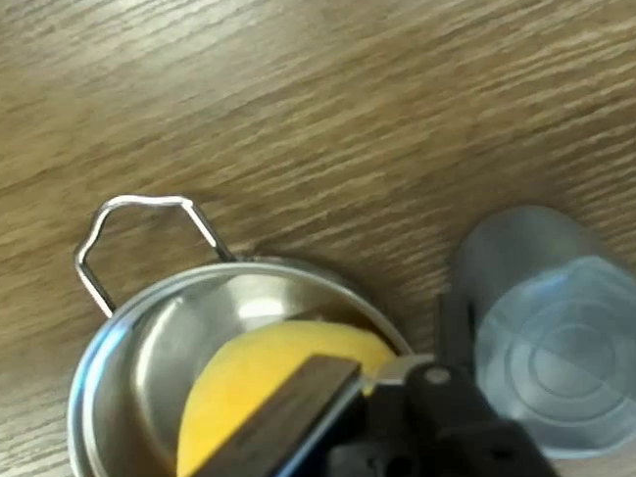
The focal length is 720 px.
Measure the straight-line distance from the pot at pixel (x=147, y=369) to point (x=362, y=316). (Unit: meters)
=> I'd say 0.073 m.
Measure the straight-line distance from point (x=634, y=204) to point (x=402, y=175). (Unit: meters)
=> I'd say 0.072 m.
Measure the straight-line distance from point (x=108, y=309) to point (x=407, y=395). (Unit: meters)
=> I'd say 0.143 m.
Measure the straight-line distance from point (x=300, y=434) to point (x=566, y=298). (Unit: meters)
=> I'd say 0.065 m.
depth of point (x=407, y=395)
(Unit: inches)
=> Looks like 4.8 in.
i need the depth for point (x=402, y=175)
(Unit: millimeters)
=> That's 221 mm.
